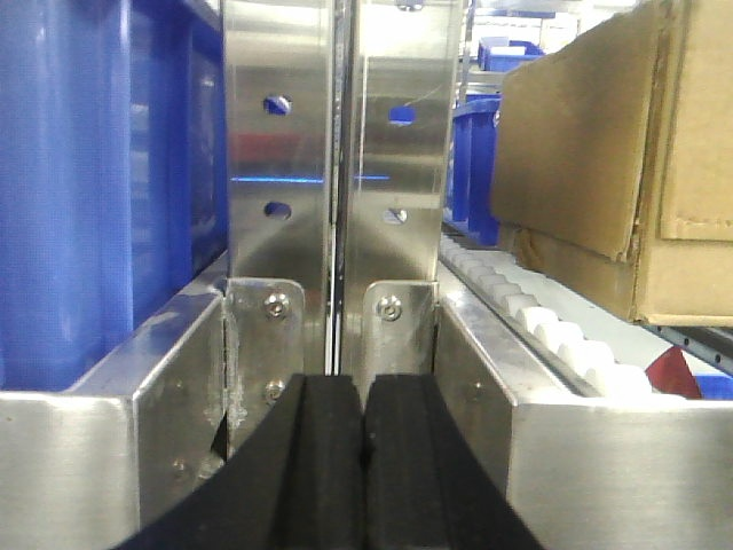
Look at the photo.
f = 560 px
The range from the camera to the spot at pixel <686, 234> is 0.336 m.
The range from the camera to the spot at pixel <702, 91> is 0.317 m.
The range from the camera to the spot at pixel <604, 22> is 0.377 m.
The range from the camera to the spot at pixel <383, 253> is 0.287 m.
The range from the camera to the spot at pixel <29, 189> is 0.186 m.
